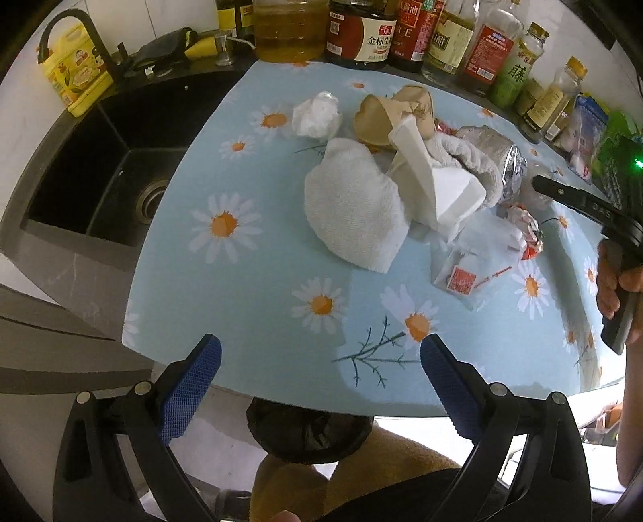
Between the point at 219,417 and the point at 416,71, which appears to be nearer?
the point at 416,71

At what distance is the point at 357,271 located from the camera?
0.611ft

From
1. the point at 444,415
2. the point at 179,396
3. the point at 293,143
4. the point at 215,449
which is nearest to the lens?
the point at 179,396

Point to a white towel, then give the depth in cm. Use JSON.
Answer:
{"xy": [353, 209], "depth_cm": 15.6}

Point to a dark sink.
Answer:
(113,172)

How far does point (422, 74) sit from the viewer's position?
291 millimetres

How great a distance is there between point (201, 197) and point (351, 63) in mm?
290

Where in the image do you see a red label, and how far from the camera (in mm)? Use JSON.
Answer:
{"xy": [465, 273], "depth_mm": 167}

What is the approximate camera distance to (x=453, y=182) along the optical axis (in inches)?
5.62

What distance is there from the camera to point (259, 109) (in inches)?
9.37

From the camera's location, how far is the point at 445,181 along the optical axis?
0.141 m

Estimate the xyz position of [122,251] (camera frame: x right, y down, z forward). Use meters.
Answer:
(-0.191, -0.017, 0.180)

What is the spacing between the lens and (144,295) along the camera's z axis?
16.9 centimetres

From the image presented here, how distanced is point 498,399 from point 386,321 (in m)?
0.119

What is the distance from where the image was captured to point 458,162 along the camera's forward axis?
0.165m

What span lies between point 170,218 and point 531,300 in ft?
1.181

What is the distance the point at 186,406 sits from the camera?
0.232ft

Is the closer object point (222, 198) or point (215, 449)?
point (222, 198)

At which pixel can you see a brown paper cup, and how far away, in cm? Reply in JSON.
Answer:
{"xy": [393, 117], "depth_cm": 17.6}

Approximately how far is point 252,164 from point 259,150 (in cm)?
1.9

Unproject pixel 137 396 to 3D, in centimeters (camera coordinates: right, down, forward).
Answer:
(-6.2, 4.3, 5.8)
